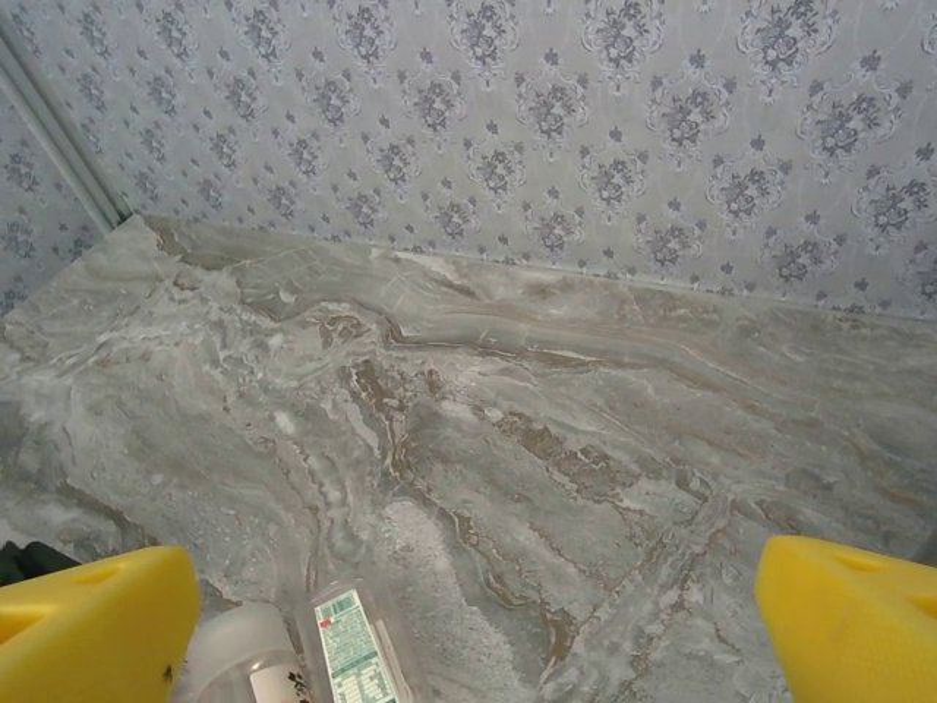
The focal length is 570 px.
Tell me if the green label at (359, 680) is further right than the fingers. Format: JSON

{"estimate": false}

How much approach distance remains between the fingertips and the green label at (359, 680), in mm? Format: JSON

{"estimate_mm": 131}

